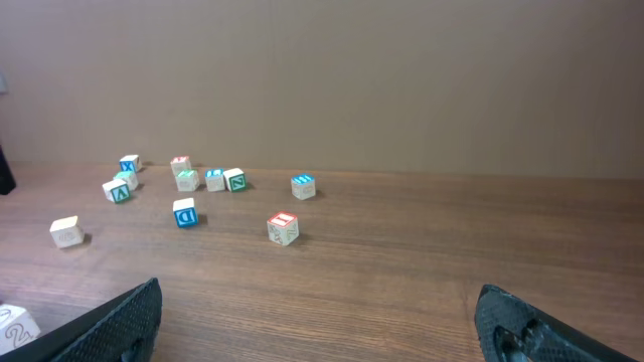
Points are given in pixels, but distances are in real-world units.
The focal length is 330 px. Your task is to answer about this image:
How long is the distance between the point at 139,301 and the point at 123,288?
34.8 cm

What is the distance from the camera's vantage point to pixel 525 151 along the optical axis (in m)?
0.552

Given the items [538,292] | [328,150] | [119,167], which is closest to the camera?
[538,292]

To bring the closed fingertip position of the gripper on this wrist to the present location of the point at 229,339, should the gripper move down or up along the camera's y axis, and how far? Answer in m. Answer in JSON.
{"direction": "down", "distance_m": 0.112}

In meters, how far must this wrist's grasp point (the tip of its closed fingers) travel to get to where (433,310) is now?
0.262

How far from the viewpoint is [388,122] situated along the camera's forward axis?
1.895ft

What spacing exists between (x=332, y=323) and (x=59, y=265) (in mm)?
362

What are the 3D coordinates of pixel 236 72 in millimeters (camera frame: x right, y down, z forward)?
(-150, -195, 594)

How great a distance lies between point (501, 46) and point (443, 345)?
438mm

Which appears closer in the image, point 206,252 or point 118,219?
point 206,252

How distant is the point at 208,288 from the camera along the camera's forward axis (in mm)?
360

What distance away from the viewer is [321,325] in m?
0.306

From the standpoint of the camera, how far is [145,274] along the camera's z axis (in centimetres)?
38.8

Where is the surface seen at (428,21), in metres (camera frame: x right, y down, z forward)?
(0.166, -0.241, 0.495)

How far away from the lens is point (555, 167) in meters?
0.554

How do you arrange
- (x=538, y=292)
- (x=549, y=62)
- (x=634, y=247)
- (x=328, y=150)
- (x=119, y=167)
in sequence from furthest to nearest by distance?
(x=119, y=167)
(x=328, y=150)
(x=549, y=62)
(x=634, y=247)
(x=538, y=292)

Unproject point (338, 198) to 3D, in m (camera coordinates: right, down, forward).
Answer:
(0.032, 0.031, 0.531)

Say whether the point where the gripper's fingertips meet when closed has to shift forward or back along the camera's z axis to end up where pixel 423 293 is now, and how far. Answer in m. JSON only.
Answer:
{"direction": "forward", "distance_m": 0.241}

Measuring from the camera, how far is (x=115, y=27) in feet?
1.974

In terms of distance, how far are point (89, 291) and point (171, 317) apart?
4.78 inches

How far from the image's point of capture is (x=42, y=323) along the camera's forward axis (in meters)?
0.328

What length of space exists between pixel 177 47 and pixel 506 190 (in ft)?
2.044

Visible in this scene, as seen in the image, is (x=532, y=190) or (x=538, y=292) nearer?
(x=538, y=292)

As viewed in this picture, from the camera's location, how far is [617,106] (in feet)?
1.624

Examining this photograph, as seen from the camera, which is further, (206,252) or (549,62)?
(549,62)

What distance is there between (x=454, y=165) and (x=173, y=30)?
0.561 m

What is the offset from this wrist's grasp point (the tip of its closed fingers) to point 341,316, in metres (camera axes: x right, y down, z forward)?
(0.022, 0.097, 0.220)
